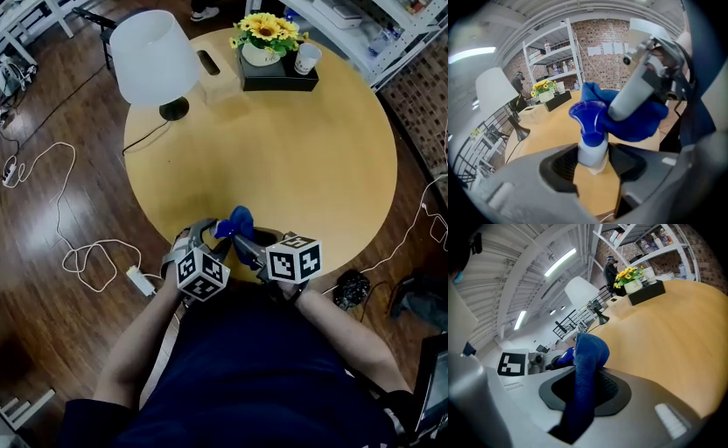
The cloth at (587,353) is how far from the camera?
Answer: 3.6 inches
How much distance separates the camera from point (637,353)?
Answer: 7.1 inches
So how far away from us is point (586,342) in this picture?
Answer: 3.9 inches
